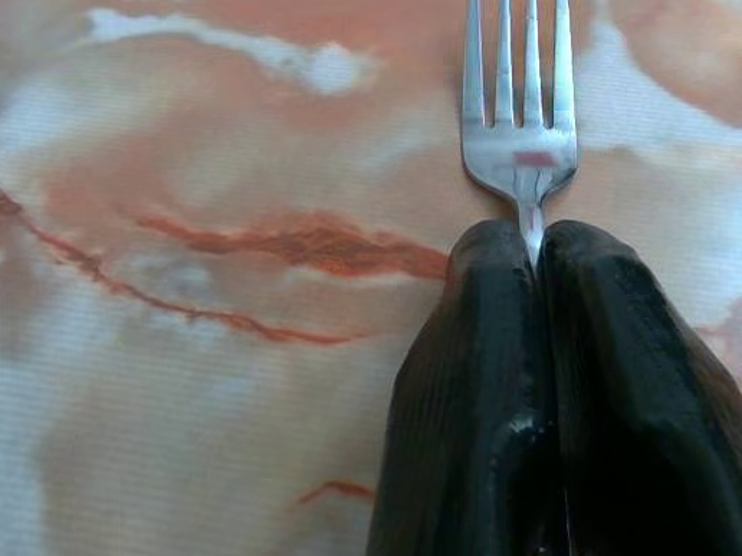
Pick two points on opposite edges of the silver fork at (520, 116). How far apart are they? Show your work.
Real size ≈ 2.5 cm
Edges: (461, 120), (574, 114)
Size in pixels = √((574 − 461)² + (120 − 114)²) = 113 px
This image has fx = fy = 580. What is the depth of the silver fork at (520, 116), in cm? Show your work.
Depth = focal length × real size ÷ size in pixels = 580 × 2.5 ÷ 113 = 12.8 cm
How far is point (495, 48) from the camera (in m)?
0.14
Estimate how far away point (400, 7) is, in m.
0.14
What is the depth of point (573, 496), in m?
0.07
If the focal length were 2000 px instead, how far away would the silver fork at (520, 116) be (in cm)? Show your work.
Depth = focal length × real size ÷ size in pixels = 2000 × 2.5 ÷ 113 = 44.2 cm
